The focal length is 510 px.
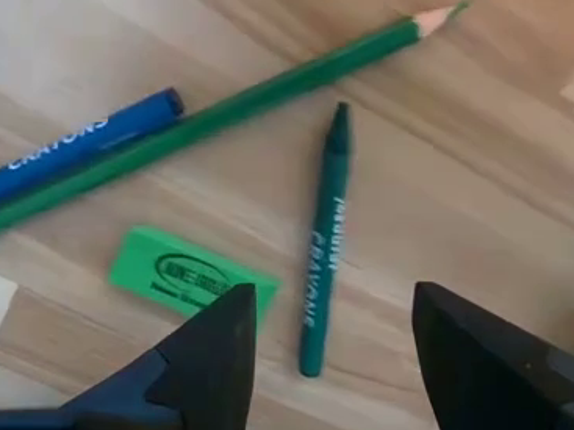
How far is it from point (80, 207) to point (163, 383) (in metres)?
0.102

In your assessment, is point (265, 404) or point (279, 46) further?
point (265, 404)

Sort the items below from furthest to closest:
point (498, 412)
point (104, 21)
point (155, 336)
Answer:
point (155, 336), point (104, 21), point (498, 412)

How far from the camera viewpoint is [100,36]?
0.137m

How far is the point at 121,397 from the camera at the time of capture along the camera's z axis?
60mm

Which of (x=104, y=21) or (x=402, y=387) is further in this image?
(x=402, y=387)

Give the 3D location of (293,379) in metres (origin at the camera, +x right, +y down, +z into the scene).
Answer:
(0.002, 0.057, 0.175)

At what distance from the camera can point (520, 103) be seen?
0.147m

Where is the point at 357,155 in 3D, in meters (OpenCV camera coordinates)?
(0.021, -0.017, 0.150)

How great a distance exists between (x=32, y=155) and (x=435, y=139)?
0.383 feet

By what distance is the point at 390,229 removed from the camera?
15.8 cm

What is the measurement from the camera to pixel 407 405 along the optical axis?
0.592 ft

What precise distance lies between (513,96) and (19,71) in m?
0.139

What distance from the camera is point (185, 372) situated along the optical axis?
0.220ft

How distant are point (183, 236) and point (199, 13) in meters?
0.064

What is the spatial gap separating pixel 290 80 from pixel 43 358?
0.396ft

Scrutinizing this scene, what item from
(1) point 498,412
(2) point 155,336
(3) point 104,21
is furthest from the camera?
(2) point 155,336

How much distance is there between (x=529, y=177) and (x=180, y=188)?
106 millimetres

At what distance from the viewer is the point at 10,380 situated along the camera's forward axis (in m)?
0.170

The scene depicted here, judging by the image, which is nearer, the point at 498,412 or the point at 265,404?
the point at 498,412

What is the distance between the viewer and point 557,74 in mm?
145

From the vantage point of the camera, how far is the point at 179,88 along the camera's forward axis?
5.59 inches

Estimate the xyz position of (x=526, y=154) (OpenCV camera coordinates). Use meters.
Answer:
(0.072, -0.018, 0.152)
